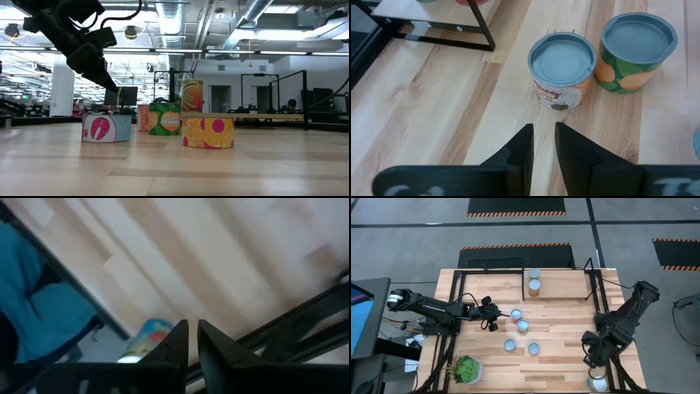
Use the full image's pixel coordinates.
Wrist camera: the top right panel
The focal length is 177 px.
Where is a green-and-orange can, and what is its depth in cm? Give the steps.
Position in the image: (634, 51)
Edge pixels: (603, 27), (654, 71)
Size in pixels = √((654 − 603)² + (71 − 27)²) = 67 px
Real size ≈ 6.4 cm
Distance = focal length × real size / size in pixels = 177 × 6.4 / 67 = 16.9 cm
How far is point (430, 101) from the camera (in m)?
0.241
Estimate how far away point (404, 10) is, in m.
0.264
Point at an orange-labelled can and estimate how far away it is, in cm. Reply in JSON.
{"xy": [561, 68], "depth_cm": 17.3}
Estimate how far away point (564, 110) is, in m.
0.206
